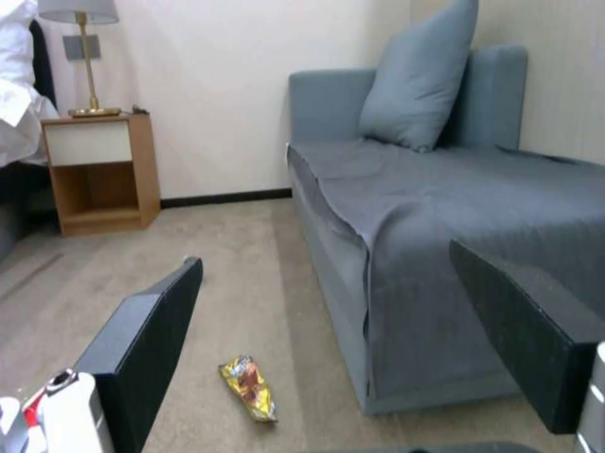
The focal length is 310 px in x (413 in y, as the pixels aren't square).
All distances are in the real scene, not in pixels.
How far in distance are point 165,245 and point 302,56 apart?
112.4cm

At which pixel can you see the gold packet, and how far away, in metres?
(249, 386), 0.671 metres

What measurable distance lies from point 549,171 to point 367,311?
641 millimetres

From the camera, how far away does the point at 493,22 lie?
1234 mm

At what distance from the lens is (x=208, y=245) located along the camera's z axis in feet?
4.59

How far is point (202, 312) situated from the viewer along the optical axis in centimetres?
94.5

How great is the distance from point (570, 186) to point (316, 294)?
677 millimetres

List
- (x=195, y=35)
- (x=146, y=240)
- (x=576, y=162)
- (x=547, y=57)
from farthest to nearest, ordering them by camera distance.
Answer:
(x=195, y=35), (x=146, y=240), (x=547, y=57), (x=576, y=162)

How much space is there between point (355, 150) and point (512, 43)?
0.65 meters

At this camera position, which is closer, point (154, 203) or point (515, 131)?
point (515, 131)

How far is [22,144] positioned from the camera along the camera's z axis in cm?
130.0

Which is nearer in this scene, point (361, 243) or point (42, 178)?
point (361, 243)

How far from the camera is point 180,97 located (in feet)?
5.92

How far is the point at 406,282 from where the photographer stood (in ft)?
1.52

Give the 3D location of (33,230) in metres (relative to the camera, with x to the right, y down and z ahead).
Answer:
(-1.431, 0.032, 1.642)

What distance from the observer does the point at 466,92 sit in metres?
1.19

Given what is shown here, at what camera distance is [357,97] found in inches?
69.13

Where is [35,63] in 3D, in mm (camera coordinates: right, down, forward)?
(-1378, -620, 1594)
